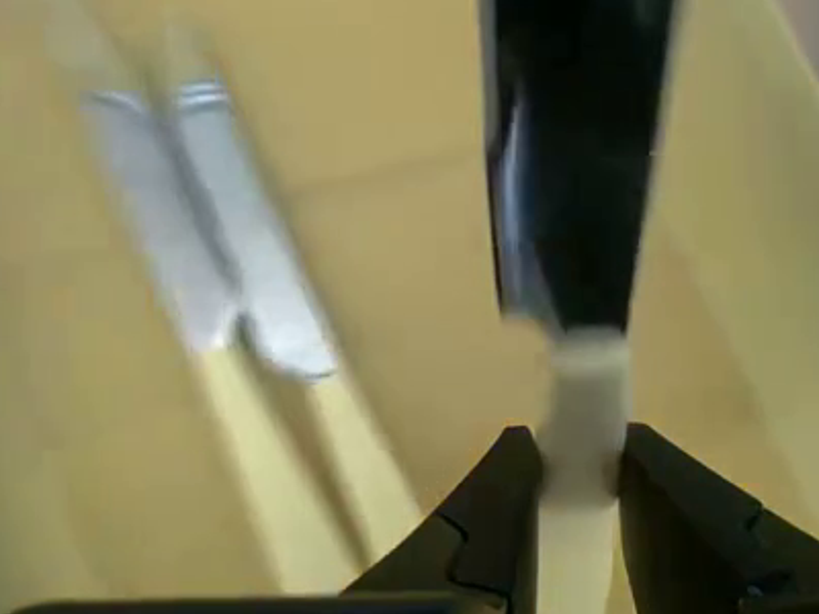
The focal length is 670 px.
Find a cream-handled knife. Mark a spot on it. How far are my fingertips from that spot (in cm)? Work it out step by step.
Where the fingertips would meet: at (568, 450), depth ≈ 11.0 cm
Cream-handled knife: at (289, 334), depth ≈ 17.1 cm
Forward = object depth - fingertip depth = 17.1 - 11.0 = 6.1 cm
Right of the fingertips ≈ -6.6 cm
Down from the fingertips ≈ -1.9 cm
Straight-line distance = √(forward² + right² + down²) = √(6.1² + (-6.6)² + (-1.9)²) = 9.2 cm
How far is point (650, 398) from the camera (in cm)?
17.9
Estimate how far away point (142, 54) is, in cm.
17.7
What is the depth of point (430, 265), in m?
0.18
